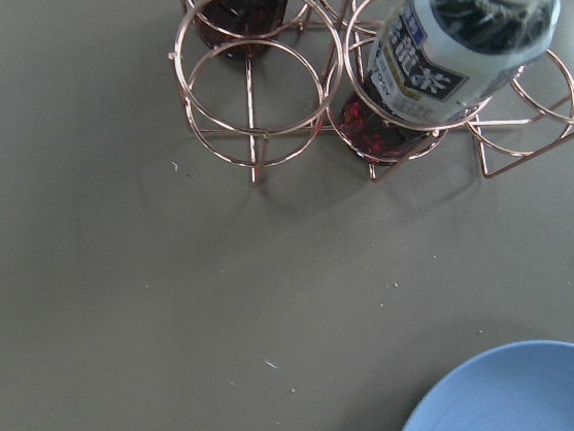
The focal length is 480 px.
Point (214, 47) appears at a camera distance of 0.353 meters.
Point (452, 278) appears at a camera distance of 0.354 meters.
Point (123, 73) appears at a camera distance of 0.355 meters.
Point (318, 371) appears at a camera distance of 0.332 meters.
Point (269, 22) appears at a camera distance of 0.312 meters.
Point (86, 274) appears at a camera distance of 0.327 meters.
